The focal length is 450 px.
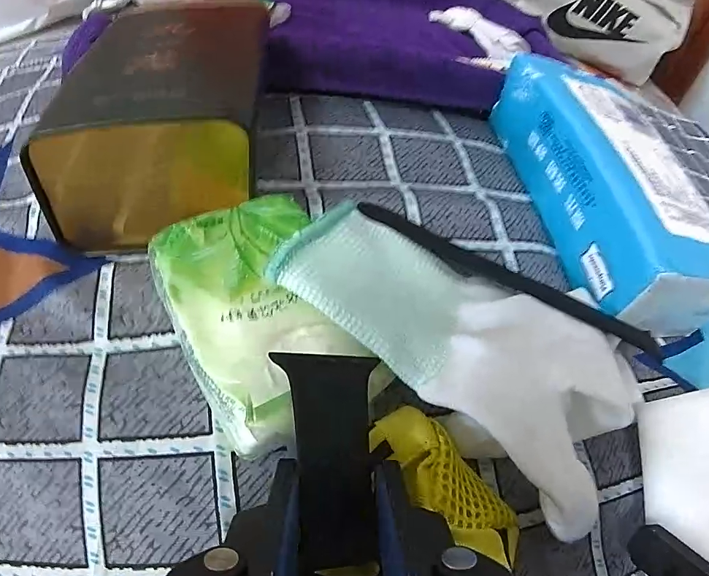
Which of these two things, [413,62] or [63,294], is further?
[413,62]

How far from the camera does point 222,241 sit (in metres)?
0.138

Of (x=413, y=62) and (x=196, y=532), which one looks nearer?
(x=196, y=532)

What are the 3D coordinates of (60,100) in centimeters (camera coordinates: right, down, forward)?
(-9.9, -7.0, 12.2)

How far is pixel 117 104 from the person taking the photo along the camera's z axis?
0.121 meters

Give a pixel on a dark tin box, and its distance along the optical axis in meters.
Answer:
(155,131), 0.121 meters

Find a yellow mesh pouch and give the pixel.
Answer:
(454, 481)

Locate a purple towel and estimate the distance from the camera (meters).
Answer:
(366,43), 0.226 meters

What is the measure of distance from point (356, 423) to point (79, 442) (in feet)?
0.286

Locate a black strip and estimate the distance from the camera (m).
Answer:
[491,277], 0.168 m

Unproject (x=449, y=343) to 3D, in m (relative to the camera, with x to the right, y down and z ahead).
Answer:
(0.029, 0.017, 0.135)

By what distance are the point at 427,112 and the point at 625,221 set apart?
142 millimetres

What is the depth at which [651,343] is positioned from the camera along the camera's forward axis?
0.151 metres

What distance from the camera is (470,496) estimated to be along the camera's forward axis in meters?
0.111

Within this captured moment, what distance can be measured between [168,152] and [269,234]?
43 mm

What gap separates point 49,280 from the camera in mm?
147

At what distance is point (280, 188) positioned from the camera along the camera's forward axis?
19.6cm

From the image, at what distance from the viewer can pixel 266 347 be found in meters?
0.122

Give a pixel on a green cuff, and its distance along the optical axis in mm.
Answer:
(383,288), 143 mm

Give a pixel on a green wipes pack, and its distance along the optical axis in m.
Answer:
[228,306], 0.127 m

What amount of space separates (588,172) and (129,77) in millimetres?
188

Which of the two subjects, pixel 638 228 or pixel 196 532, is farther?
pixel 638 228

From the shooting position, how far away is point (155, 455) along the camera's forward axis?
0.118m
